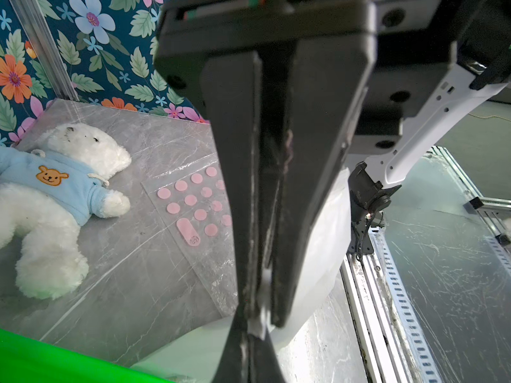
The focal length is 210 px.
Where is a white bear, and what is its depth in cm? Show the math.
Location: (49, 193)
Edges: (40, 298), (45, 142)
Apparent size = √((45 − 40)² + (298 − 142)²) = 156 px
True size ≈ 24.3 cm
Distance from the camera = focal length × true size ÷ apparent size = 210 × 24.3 ÷ 156 = 32.7 cm
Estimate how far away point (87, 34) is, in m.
0.51
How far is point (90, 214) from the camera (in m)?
0.39
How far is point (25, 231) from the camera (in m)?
0.32
